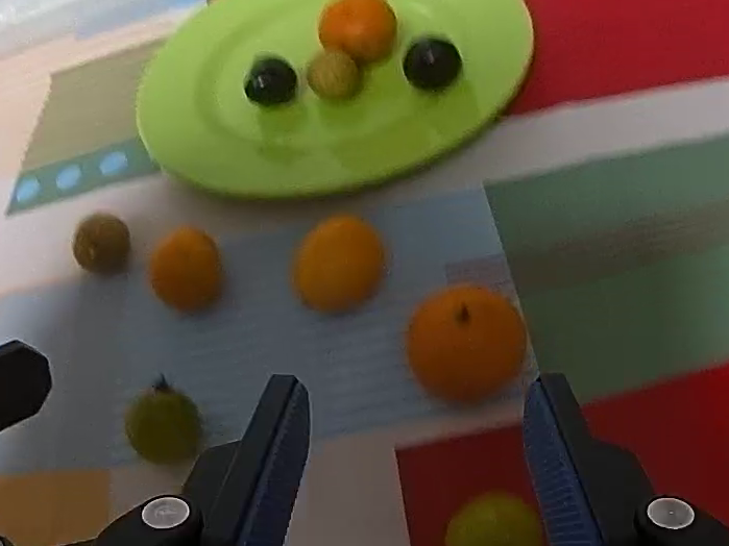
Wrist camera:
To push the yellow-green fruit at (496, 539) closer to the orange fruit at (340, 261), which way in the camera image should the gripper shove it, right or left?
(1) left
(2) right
1
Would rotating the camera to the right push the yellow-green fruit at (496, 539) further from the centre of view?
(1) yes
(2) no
2
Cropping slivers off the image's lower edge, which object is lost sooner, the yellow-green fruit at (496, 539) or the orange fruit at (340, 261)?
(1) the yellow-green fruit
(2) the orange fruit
1
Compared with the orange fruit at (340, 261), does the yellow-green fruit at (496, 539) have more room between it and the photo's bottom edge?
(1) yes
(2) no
2
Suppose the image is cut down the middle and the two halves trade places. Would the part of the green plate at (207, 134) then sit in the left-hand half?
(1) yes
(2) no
2
